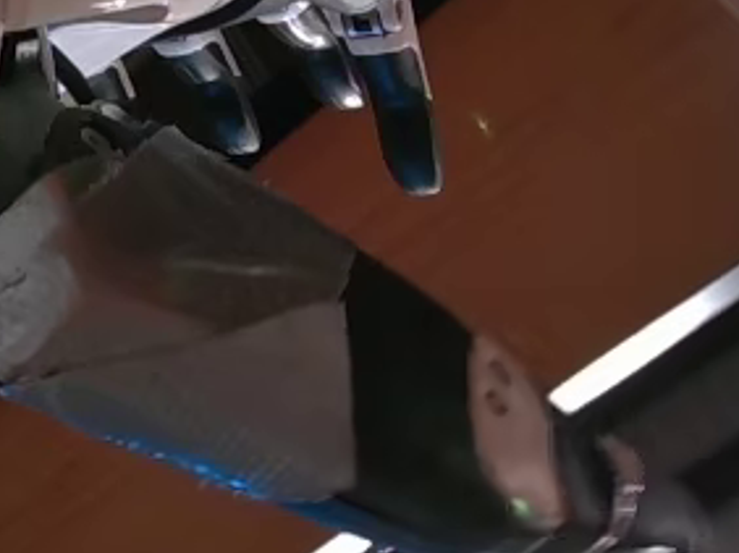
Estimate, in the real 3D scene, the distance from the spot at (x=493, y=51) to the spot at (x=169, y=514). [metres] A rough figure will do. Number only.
0.37

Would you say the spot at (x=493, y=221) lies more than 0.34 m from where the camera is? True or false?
true

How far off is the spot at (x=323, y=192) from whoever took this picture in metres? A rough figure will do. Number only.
0.72

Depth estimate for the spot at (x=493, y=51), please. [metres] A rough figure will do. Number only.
0.69

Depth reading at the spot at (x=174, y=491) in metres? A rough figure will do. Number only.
0.70

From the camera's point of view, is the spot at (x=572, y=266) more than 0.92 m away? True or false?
false

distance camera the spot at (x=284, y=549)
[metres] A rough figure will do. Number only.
0.65

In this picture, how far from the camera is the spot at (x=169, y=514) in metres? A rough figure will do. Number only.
0.69

